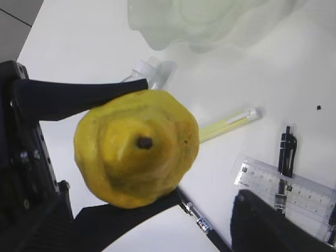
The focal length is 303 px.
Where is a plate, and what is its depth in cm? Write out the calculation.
Pixel: (199, 21)
Edges: (129, 25), (274, 25)
Size in pixels = 274 - 129 = 145 px
Real size ≈ 20.5 cm
Distance from the camera = focal length × real size / size in pixels = 303 × 20.5 / 145 = 42.8 cm
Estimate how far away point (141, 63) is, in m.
0.44
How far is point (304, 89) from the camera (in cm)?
34.2
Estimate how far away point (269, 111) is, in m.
0.36
